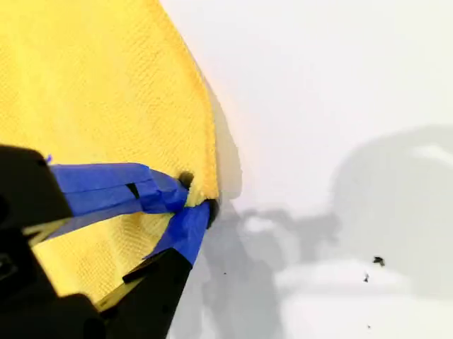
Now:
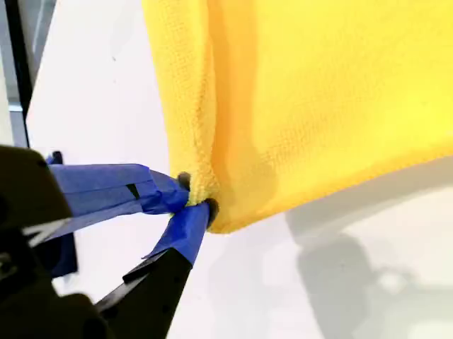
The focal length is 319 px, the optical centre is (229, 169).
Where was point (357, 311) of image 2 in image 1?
out of view
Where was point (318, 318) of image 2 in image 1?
out of view
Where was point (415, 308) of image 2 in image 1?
out of view
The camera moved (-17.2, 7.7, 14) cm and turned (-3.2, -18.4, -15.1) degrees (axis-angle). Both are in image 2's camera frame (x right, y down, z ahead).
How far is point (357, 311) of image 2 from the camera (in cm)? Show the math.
Match in image 1: out of view, so can't triangulate
Depth by eye ≈ 16.8 cm
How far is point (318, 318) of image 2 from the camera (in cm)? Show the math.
Match in image 1: out of view, so can't triangulate
Depth by eye ≈ 18.4 cm
